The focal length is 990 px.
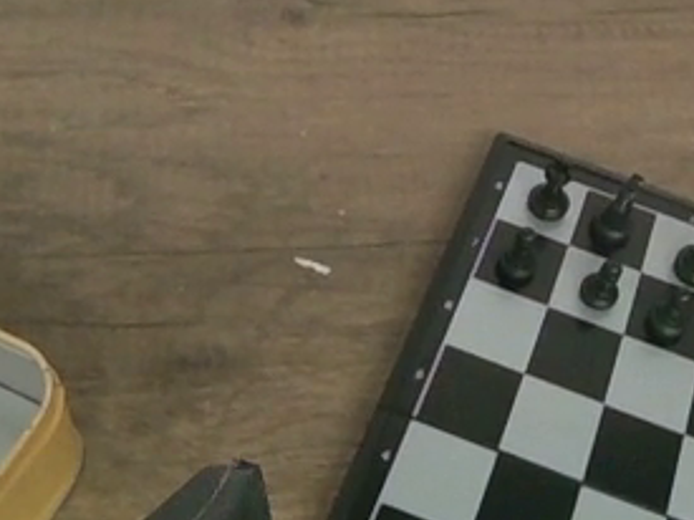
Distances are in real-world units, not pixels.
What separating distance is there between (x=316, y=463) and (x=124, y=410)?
7.2 centimetres

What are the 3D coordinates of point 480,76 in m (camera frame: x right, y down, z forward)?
(0.065, -0.089, 0.474)

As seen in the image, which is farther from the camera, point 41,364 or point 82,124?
point 82,124

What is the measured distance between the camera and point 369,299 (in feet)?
1.33

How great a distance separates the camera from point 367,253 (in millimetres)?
416

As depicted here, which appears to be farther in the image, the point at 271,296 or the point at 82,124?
the point at 82,124

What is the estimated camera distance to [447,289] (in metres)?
0.39

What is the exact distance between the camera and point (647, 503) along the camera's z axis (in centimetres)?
34.6

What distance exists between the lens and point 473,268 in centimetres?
39.6

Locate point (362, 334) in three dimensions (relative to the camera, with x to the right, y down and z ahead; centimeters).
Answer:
(0.7, 2.9, 39.6)

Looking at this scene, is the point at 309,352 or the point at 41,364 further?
the point at 309,352

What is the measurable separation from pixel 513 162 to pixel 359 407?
0.13m

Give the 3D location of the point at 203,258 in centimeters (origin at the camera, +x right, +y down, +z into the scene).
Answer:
(-5.7, -0.1, 41.1)

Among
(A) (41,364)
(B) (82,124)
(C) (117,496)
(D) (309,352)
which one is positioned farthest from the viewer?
(B) (82,124)

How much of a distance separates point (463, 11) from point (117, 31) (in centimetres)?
16.9

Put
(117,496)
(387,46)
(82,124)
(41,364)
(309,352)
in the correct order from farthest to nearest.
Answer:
1. (387,46)
2. (82,124)
3. (309,352)
4. (117,496)
5. (41,364)

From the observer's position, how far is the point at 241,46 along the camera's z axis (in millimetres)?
475

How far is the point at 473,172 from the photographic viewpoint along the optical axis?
441 mm

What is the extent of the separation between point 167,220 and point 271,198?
0.04 m

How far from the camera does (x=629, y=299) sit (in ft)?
1.28

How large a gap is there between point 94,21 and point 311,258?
0.17 metres

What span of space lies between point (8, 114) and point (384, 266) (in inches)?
6.96

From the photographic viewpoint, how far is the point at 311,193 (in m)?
0.43
